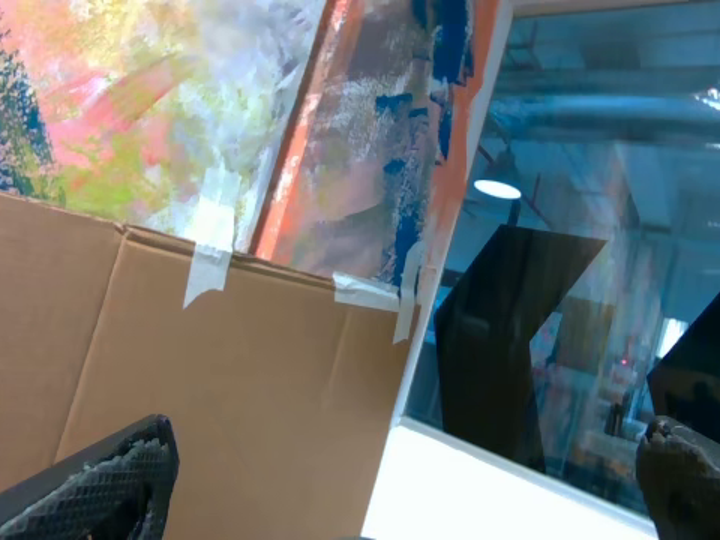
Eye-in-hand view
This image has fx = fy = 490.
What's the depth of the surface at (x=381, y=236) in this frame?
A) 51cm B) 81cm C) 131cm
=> B) 81cm
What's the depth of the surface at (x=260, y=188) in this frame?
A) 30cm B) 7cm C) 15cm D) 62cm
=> D) 62cm
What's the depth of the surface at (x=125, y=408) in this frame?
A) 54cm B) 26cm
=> A) 54cm
